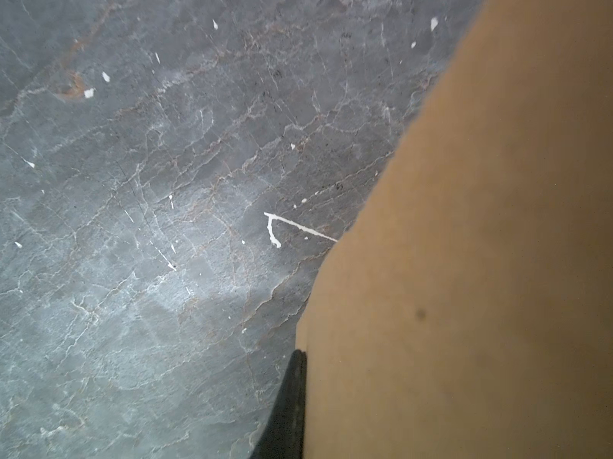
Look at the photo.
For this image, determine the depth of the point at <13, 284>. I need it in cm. 19.0
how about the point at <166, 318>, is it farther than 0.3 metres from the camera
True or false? false
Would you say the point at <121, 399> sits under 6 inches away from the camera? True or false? false
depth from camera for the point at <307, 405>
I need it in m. 0.072
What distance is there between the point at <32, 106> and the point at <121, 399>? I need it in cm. 20.3
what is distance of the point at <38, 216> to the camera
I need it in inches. 7.0
